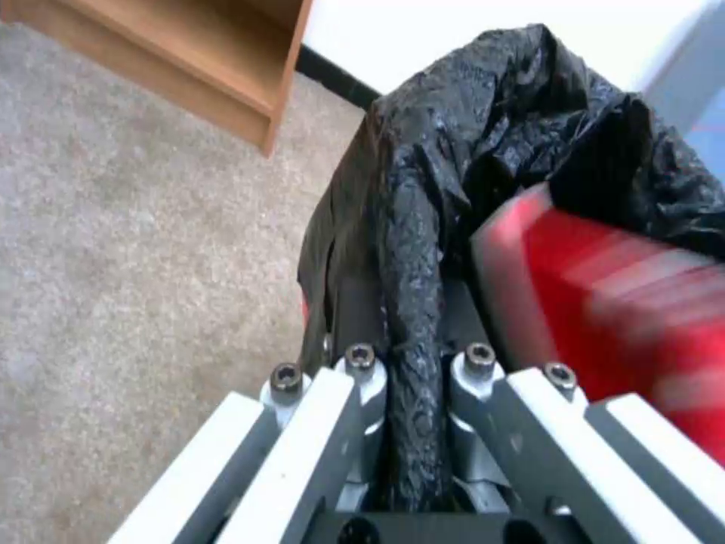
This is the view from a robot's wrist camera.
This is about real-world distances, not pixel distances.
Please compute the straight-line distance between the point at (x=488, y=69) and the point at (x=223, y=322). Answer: 14.5 in
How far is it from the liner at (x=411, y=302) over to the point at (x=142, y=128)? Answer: 22.2 in
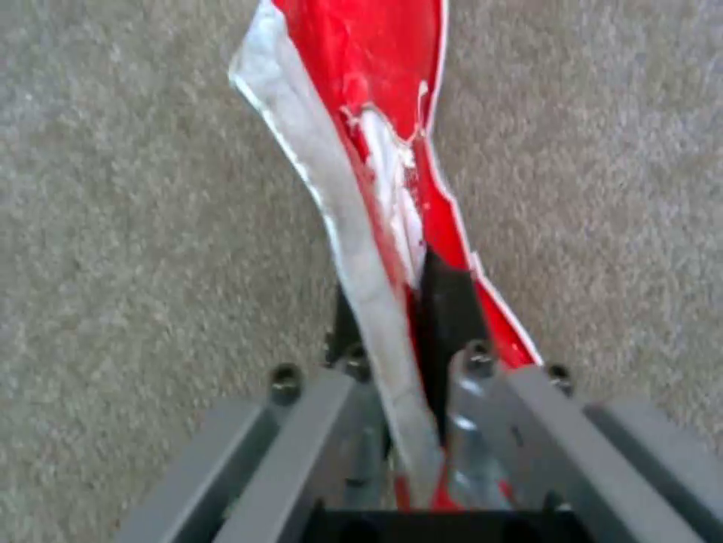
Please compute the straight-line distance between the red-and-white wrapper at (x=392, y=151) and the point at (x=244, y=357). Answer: 3.0 in
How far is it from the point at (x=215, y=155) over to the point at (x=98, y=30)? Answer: 2.4 in
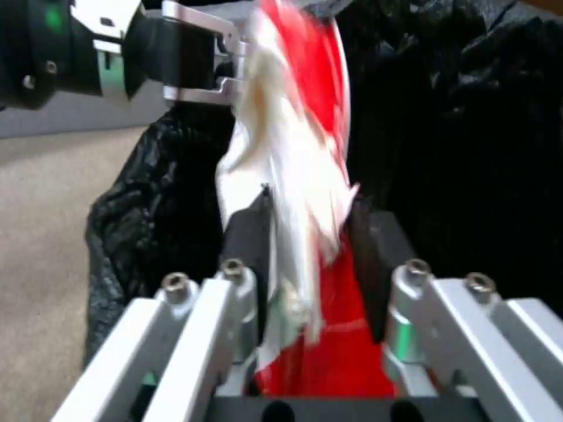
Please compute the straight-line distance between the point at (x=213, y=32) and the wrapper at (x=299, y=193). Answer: 4.3 in
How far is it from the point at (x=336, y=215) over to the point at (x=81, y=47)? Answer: 6.2 in
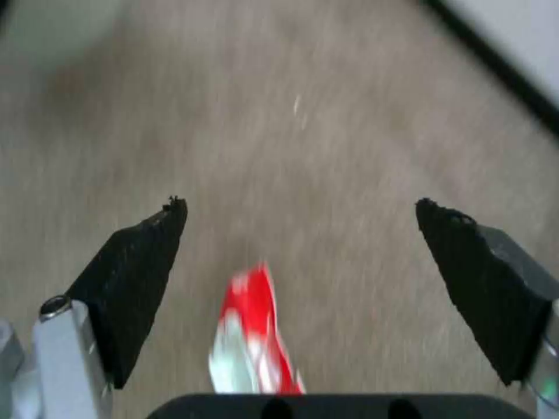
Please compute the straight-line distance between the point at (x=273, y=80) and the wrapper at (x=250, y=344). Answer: 12.1 in
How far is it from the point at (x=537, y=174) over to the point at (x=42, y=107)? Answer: 30.9 in
